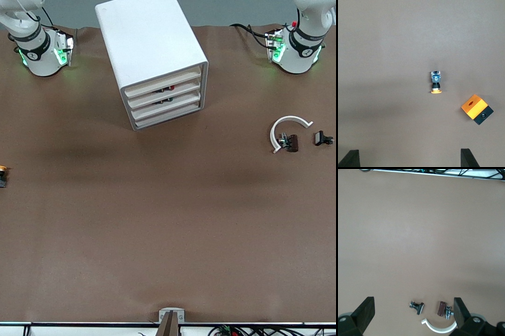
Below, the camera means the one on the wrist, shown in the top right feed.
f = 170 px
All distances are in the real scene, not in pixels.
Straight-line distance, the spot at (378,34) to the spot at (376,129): 35.2 cm.
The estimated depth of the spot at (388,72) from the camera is 62.1 cm.
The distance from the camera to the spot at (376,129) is 65.7 cm.
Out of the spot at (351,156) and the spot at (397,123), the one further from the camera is the spot at (397,123).
